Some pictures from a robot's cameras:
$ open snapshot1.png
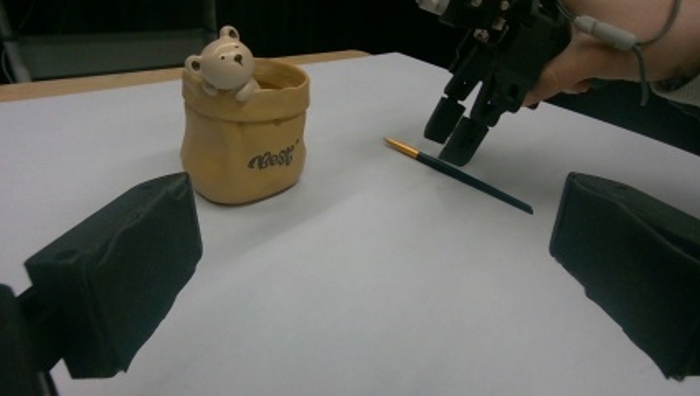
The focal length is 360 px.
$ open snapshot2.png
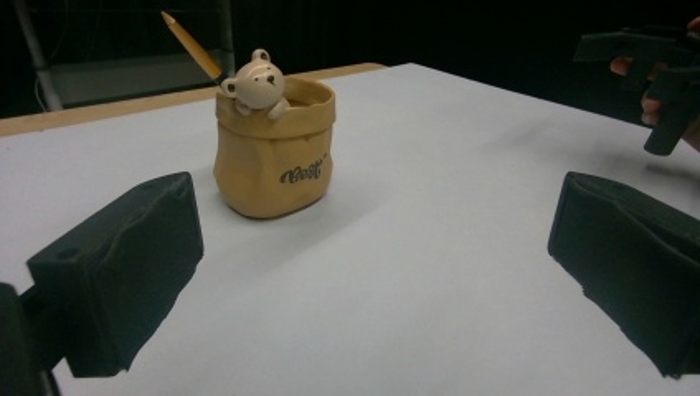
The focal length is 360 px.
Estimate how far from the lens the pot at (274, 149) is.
approximately 8.7 in
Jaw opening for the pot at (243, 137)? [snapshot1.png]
approximately 2.9 in
